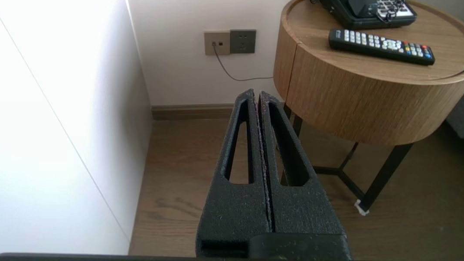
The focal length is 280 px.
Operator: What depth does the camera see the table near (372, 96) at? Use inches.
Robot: 18.5 inches.
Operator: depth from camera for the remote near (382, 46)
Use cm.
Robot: 49.3 centimeters.
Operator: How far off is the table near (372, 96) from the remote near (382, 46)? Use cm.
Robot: 9.7 centimeters.
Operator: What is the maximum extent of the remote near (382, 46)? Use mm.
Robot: 178 millimeters.
